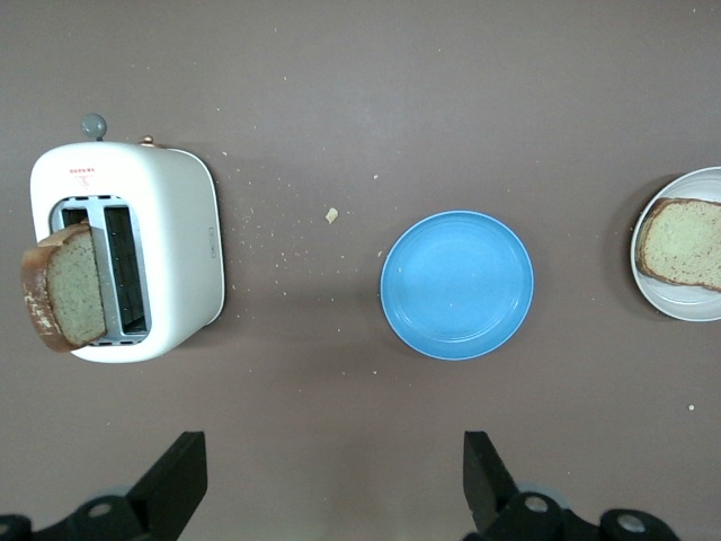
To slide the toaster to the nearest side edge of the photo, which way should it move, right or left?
left

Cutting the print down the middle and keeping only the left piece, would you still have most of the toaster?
yes

